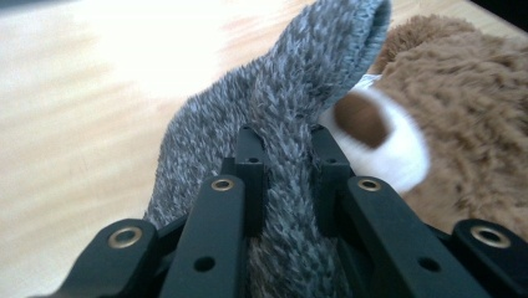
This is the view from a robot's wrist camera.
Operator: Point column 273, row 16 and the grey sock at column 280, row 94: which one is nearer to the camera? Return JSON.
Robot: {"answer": "grey sock at column 280, row 94"}
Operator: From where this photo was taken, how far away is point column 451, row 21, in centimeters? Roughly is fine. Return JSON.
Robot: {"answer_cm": 25}
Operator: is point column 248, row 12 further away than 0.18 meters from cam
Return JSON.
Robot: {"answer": true}
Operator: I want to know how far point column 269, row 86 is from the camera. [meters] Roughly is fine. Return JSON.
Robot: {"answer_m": 0.10}
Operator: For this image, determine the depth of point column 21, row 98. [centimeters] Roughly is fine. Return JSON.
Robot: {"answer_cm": 24}
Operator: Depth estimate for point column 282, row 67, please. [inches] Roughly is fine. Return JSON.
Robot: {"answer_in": 4}
